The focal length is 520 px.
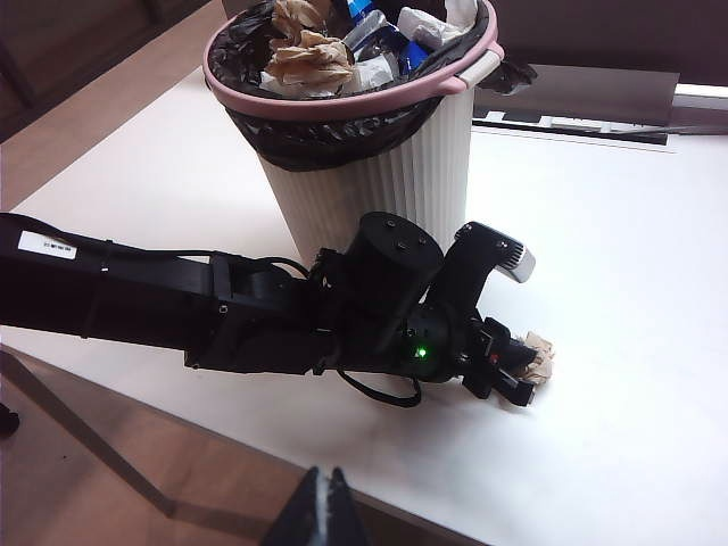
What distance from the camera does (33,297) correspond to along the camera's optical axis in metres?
0.260

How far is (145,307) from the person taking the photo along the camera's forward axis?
28.6 cm

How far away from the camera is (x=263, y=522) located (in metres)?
1.168

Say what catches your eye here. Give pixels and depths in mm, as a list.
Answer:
- ball (542, 348): 482 mm
- ribbed white trash can (375, 181): 422 mm

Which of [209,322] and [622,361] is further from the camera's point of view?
[622,361]

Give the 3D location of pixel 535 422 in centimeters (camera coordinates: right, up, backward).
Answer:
(14.2, -13.1, -44.9)

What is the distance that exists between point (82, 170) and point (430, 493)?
76.8cm

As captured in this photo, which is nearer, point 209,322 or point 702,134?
point 209,322

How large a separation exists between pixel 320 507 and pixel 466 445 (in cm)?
38.2

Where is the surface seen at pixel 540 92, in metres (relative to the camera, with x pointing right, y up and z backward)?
(0.261, 0.274, -0.797)

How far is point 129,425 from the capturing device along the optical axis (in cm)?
139.3

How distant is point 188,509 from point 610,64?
4.073 feet

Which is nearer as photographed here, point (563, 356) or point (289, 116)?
point (289, 116)

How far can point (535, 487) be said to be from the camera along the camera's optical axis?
41.2 centimetres

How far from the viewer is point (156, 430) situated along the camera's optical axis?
137.1 cm

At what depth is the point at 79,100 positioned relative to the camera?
291.8 cm

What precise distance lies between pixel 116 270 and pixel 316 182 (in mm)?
191

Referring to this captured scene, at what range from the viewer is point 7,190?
2359 mm
